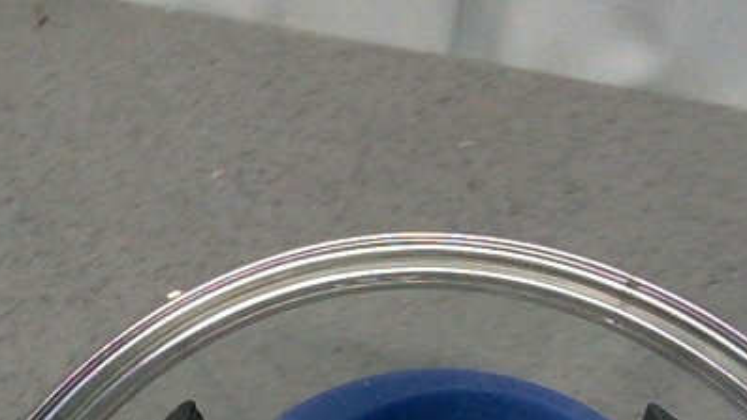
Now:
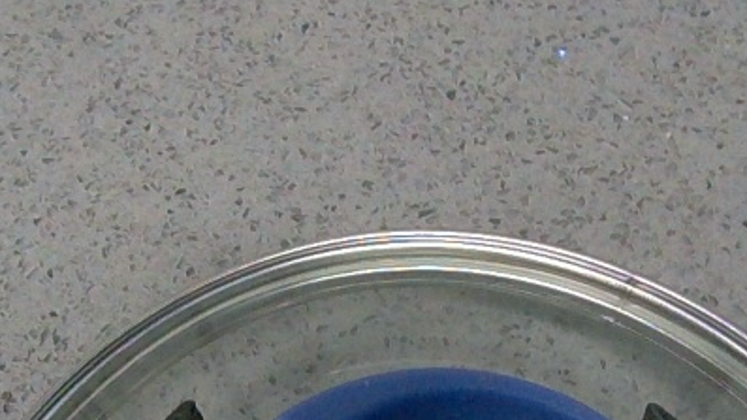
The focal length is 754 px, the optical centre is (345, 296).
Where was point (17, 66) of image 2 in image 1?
[16, 325]
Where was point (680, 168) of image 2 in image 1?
hidden
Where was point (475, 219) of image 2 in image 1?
out of view
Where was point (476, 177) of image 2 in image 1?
hidden
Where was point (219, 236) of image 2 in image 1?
out of view
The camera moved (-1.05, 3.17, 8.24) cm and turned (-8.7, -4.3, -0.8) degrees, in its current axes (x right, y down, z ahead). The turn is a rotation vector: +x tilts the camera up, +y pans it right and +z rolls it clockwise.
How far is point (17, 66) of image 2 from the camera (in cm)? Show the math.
Same point in image 1: (16, 325)
Lens distortion: small
Corrected for the turn = (16, 325) rotated by (8.7, 4.3, 0.8) degrees = (80, 207)
Parallax in y = 207 - 66 = 141 px
Pixels from centre = 207 - 296 = -89 px
Depth = (focal length * move down - pixels from centre * move ahead) / parallax = (754 * 3.17 - (-89) * 8.24) / 141 = (2390.18 - (-733.36)) / 141 = 3123.54 / 141 = 22.2 cm
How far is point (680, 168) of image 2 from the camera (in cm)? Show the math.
Same point in image 1: hidden, so can't triangulate
Depth: about 18.4 cm
